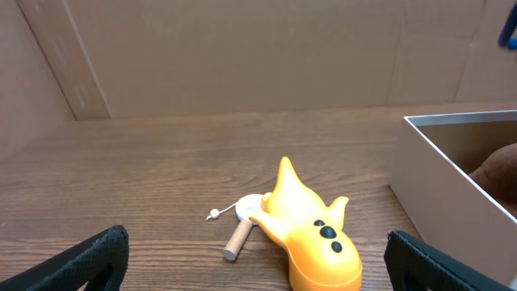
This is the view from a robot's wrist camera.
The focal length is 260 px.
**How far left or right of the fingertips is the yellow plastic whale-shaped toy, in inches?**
Right: 1.6 inches.

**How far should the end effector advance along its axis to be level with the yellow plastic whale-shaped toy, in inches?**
About 4.5 inches.

